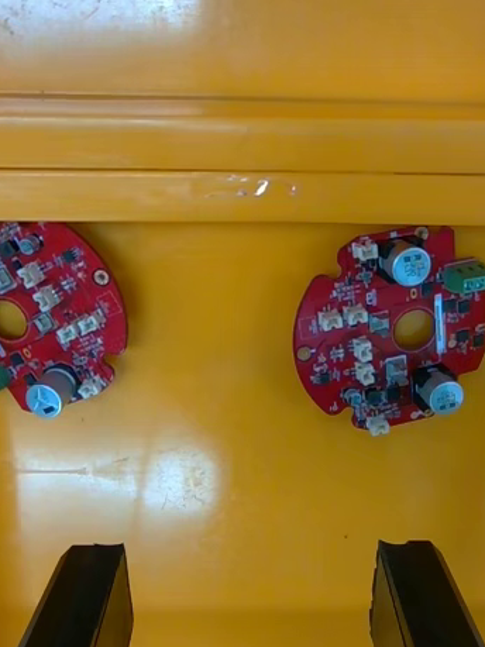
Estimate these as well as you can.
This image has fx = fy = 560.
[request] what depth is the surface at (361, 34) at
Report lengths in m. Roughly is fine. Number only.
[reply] 0.20
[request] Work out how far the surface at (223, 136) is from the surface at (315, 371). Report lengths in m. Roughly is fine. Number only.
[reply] 0.12
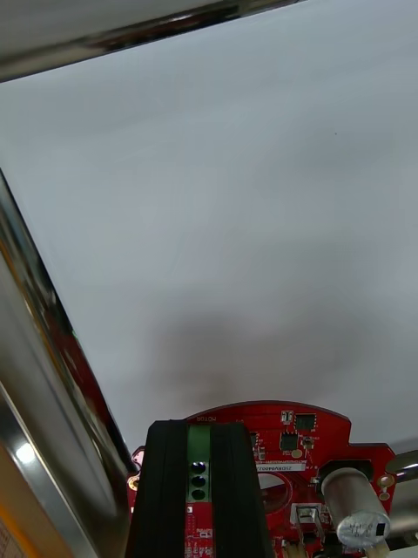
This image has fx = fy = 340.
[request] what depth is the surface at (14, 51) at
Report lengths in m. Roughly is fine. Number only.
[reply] 0.10
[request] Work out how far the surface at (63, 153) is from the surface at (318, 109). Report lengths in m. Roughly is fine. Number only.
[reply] 0.09
